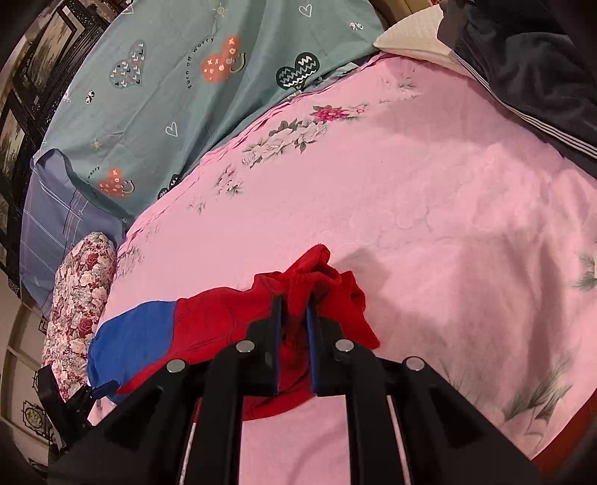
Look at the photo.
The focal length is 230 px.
Does the spot at pixel (x=277, y=84) sit beyond the 410 mm mark from the camera? Write 1 for yes and 0 for no. Answer: 1
Depth to the teal cover seen at (x=194, y=86), please. A rough figure will do. Answer: 523 mm
does the spot at pixel (x=278, y=309) sit closer to the lens than the spot at pixel (x=401, y=90) does
Write 1 for yes and 0 for no. Answer: 1
I'm trying to tell which is farther from the camera, the spot at pixel (x=278, y=207) or the spot at pixel (x=393, y=376). Answer: the spot at pixel (x=278, y=207)
What depth would a depth sensor at the camera report for the spot at pixel (x=323, y=237)? A rough figure will do. Answer: 221 mm
